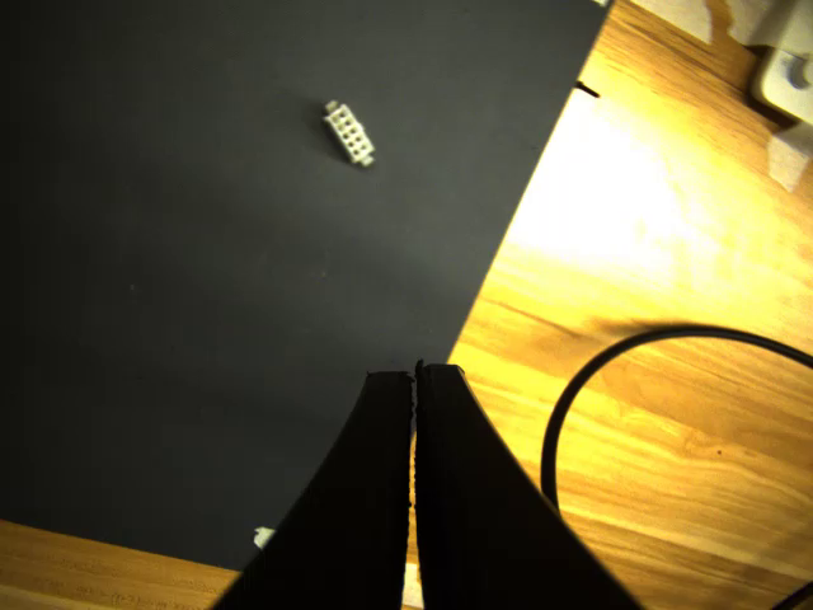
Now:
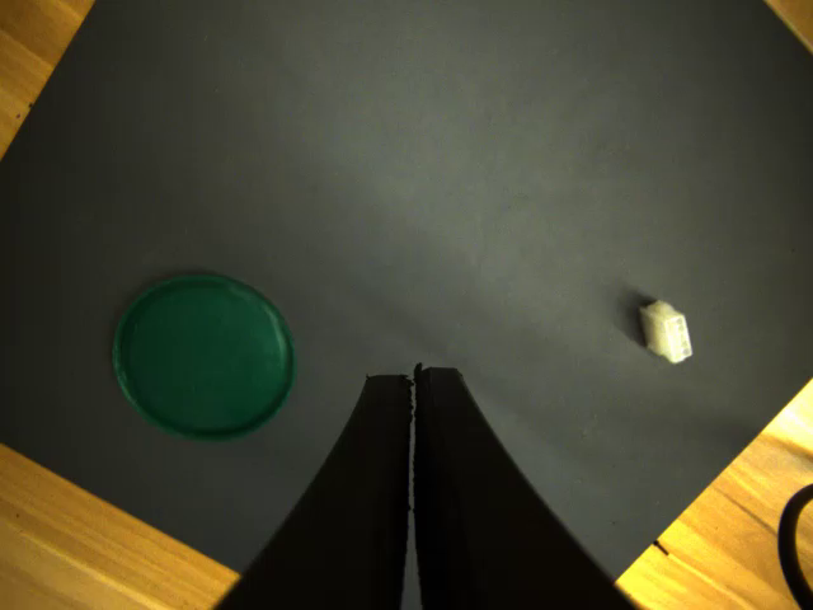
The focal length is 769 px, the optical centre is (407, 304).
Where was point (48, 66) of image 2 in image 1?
out of view
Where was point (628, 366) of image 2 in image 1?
[224, 135]
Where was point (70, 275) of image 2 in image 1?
out of view
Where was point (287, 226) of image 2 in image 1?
out of view
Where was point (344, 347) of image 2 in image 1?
out of view
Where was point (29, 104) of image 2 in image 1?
out of view
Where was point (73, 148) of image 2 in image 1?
out of view
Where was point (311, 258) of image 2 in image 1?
out of view
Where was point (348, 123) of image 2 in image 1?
out of view
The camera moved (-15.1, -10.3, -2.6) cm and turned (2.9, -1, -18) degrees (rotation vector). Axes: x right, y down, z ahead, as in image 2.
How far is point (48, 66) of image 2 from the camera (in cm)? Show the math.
Match in image 1: out of view, so can't triangulate
Depth ≈ 31.1 cm
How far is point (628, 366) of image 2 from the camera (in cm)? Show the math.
Match in image 1: (224, 135)
Lens distortion: small
Without the rotation = (224, 135) rotated by (-2.9, 1, 18) degrees = (294, 130)
Shift in x = 294 - 628 = -334 px
Pixels from centre = 294 - 407 = -113 px
Depth = (focal length × move right - pixels from centre × move ahead) / shift = (769 × (-15.1) - (-113) × (-2.6)) / (-334) = (-11611.9 - 293.8) / (-334) = -11905.7 / (-334) = 35.6 cm
